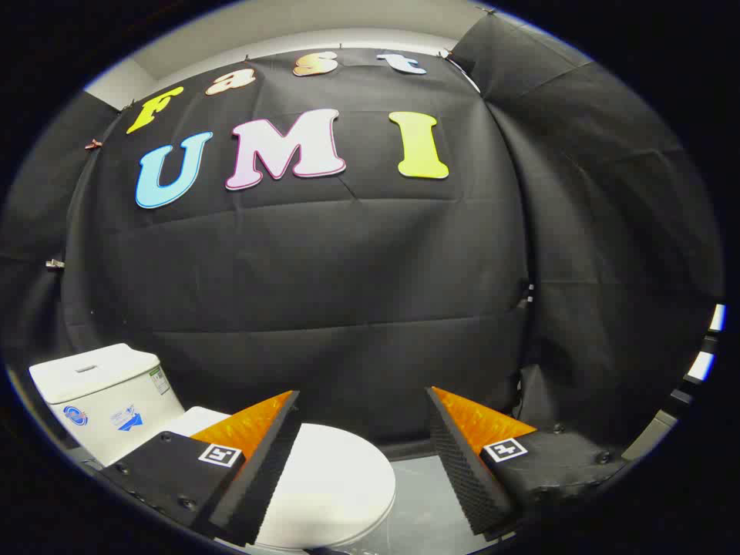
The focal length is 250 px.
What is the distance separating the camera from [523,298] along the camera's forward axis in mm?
695

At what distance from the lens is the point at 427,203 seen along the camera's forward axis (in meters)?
0.66

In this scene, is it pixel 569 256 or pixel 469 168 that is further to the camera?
pixel 469 168

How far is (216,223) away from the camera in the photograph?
62.4 centimetres

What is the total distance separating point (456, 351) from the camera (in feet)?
2.26

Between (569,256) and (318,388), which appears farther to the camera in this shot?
(318,388)

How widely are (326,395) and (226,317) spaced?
41.1 cm

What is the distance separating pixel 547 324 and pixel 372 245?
0.61m

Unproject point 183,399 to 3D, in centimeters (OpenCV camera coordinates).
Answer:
(-70.4, 53.2, 61.9)

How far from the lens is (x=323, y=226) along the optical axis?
2.148ft

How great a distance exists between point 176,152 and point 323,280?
770 millimetres

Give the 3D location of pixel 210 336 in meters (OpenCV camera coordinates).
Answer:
(-0.504, 0.213, 0.645)

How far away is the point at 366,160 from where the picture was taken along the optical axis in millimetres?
640

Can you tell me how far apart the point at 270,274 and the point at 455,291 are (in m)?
0.53

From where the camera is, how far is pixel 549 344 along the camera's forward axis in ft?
1.99

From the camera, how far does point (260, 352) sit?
0.66 meters
